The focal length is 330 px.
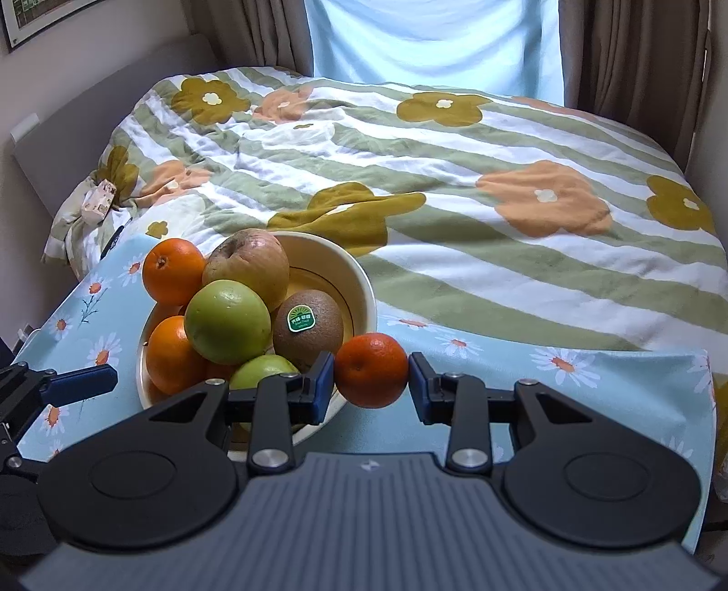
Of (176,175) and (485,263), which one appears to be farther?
(176,175)

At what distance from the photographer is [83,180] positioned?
36.22 inches

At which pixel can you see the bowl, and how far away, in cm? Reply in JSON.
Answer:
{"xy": [362, 277], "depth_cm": 24.9}

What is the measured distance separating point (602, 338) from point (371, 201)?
465mm

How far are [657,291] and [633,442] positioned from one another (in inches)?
21.52

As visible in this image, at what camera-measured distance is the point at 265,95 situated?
1.185 m

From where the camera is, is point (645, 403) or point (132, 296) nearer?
point (645, 403)

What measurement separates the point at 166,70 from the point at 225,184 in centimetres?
91.7

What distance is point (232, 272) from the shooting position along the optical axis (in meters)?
0.231

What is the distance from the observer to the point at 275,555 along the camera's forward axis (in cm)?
3.4

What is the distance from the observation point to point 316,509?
0.044 metres

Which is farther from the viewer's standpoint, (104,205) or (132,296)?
(104,205)

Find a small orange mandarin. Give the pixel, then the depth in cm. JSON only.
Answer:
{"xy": [370, 369], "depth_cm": 12.8}

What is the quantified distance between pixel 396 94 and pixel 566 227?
0.730m

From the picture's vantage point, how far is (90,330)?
0.304m

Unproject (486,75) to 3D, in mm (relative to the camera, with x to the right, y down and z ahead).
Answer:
(486, -837, 1154)

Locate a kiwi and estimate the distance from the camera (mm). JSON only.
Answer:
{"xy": [308, 328], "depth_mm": 220}

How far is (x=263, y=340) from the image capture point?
20.1 cm

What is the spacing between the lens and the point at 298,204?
2.342 feet

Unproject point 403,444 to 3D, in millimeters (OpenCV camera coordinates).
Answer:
(23, 107, 201)
